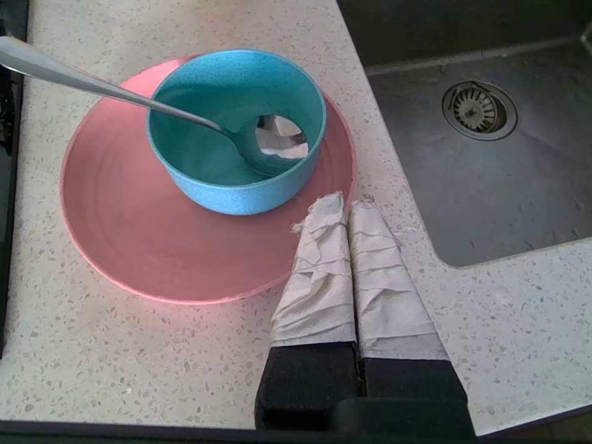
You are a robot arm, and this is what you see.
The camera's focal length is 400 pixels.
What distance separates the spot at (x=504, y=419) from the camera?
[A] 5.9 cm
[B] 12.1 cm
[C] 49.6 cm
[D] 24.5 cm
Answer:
D
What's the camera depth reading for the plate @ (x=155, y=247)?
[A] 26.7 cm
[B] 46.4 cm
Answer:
A
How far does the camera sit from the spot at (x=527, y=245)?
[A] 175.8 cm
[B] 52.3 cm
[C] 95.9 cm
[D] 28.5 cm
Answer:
B
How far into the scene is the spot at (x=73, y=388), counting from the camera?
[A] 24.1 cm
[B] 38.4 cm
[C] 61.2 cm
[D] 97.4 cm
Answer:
A
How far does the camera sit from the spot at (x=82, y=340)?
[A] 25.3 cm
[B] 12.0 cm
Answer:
A
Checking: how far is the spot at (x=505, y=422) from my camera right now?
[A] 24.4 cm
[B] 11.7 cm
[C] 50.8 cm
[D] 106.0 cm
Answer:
A
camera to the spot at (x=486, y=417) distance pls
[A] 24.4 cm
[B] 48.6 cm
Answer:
A
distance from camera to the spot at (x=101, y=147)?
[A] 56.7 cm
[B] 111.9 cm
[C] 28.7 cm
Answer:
C
